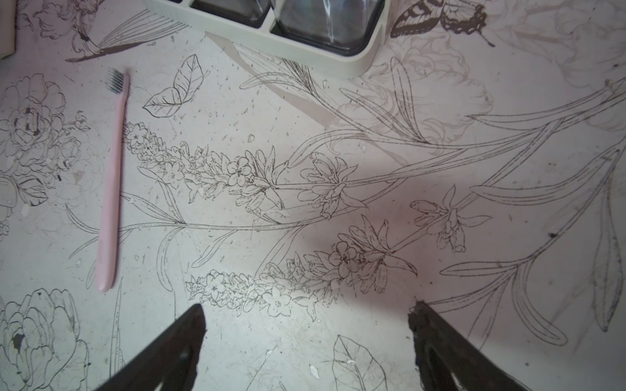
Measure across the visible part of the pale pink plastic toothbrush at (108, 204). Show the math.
Real size ~ 18.1 cm
Opposite edges: (103, 292), (118, 71)
Size in the image = sqrt((118 - 103)**2 + (292 - 71)**2) = 222 px
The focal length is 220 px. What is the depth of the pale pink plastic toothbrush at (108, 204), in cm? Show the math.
Depth = focal length * real size / size in the image = 220 * 18.1 / 222 = 17.9 cm
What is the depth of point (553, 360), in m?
0.124
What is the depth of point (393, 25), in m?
0.162
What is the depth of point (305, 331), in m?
0.153
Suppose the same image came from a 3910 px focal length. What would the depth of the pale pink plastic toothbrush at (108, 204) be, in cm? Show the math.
Depth = focal length * real size / size in the image = 3910 * 18.1 / 222 = 318.8 cm
